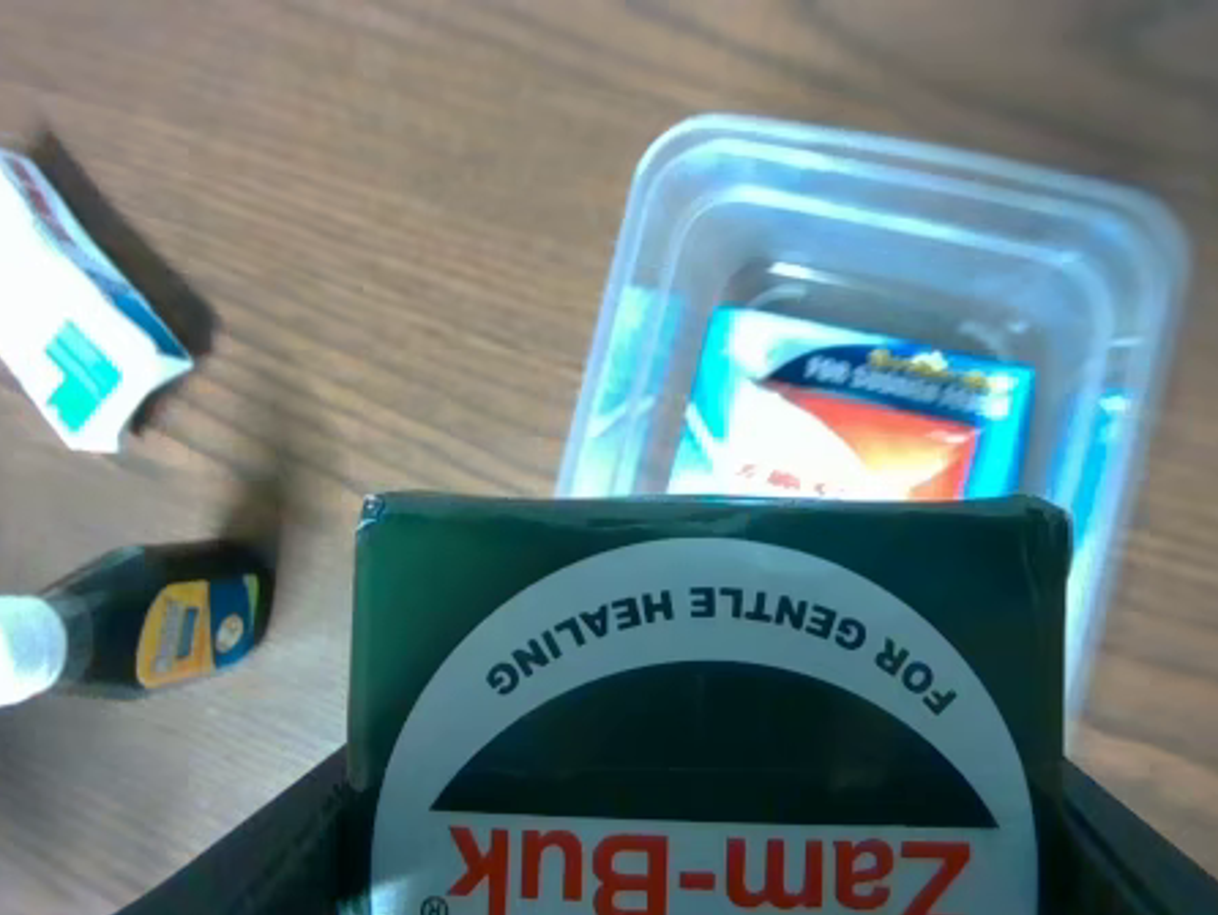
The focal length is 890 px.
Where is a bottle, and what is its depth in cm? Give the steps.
Pixel: (151, 618)
Endpoints: (76, 571), (117, 699)
Apparent size = sqrt((117 - 76)**2 + (699 - 571)**2) = 134 px
Physical size ~ 4.3 cm
Depth = focal length * physical size / apparent size = 890 * 4.3 / 134 = 28.6 cm
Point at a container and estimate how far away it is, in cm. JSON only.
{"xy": [981, 260], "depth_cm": 30.0}
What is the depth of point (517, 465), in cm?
33.1
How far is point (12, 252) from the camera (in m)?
0.33
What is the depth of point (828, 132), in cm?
30.9
